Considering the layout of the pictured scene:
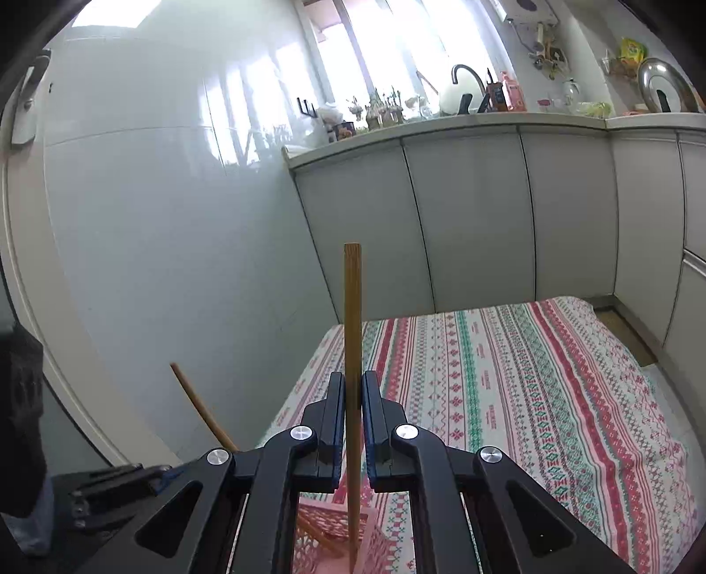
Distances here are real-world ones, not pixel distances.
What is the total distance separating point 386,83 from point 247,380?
1621 millimetres

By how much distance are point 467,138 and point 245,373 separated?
0.933 m

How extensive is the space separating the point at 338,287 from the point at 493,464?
40.23 inches

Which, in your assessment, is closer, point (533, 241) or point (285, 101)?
point (533, 241)

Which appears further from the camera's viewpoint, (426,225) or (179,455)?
(426,225)

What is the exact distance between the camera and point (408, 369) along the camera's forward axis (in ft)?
1.433

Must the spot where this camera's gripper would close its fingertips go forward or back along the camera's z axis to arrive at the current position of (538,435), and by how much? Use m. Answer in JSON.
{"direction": "forward", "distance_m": 0.121}

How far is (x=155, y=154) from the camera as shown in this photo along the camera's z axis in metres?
0.368

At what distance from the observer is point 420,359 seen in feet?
1.479

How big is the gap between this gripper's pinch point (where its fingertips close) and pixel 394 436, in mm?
52

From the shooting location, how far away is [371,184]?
842 millimetres

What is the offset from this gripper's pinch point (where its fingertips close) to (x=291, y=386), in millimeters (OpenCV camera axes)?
(-188, 186, 640)

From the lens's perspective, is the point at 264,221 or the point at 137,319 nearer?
the point at 137,319

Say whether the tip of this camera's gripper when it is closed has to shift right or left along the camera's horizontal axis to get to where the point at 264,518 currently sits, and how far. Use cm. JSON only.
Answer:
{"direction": "left", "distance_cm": 2.1}

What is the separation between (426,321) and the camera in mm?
551

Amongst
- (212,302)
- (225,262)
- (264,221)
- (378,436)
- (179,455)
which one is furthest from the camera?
(264,221)

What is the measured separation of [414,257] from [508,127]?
0.576 m

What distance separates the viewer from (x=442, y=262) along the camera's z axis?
907 millimetres

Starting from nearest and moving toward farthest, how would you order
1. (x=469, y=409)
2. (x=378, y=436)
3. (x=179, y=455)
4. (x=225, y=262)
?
(x=378, y=436)
(x=469, y=409)
(x=179, y=455)
(x=225, y=262)

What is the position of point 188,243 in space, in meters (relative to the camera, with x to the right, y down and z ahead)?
(-0.342, -0.138, 0.471)

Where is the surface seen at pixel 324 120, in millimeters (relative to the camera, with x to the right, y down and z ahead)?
(-163, -1007, 1183)

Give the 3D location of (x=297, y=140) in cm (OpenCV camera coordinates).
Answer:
(-23.3, -68.8, 93.0)

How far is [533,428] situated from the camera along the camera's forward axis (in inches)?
10.31

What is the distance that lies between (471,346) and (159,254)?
59.1 cm

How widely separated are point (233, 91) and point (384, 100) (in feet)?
3.056

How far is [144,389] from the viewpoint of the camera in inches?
13.70

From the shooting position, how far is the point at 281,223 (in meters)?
0.805
